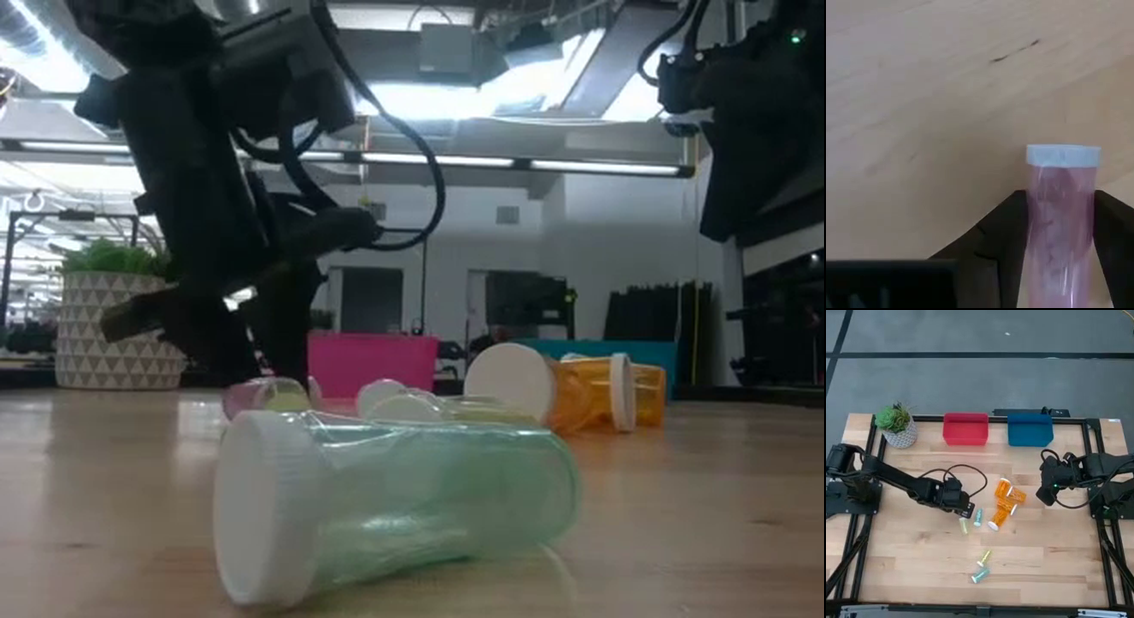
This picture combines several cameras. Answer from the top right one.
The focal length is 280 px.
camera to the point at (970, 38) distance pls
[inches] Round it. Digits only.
4
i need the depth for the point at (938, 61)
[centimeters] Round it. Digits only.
10
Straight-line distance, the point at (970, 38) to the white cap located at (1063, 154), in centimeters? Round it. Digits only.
5
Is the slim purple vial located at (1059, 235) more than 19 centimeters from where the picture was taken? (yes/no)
No
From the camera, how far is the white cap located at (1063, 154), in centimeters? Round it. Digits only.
9
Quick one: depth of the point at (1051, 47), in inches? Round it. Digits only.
4
